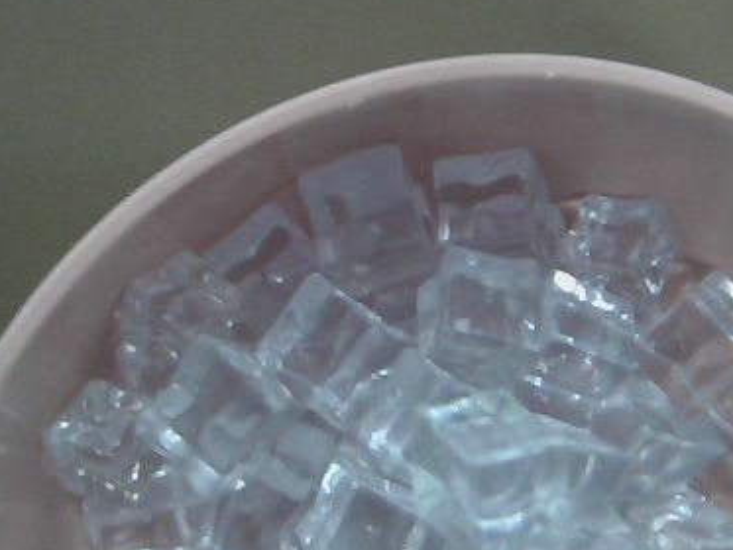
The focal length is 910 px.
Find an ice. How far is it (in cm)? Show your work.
Position in the image: (173, 303)
Edge pixels: (116, 357), (223, 280)
Span in pixels = √((223 - 116)² + (357 - 280)²) = 132 px
Actual span ≈ 2.8 cm
Distance from the camera = focal length · actual span / span in pixels = 910 · 2.8 / 132 = 19.3 cm
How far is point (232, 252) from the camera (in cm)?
19.6
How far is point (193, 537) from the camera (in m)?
0.193
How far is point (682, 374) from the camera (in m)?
0.200
